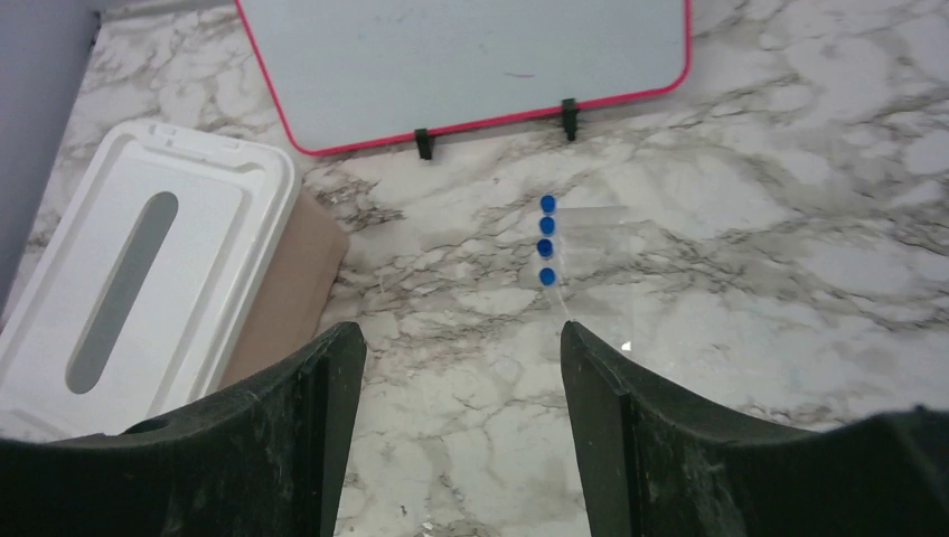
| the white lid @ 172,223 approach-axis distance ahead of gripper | 19.6 cm |
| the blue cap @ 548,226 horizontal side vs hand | Right |
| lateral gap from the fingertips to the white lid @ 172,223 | Left by 23.7 cm |
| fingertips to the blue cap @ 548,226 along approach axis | 19.5 cm |
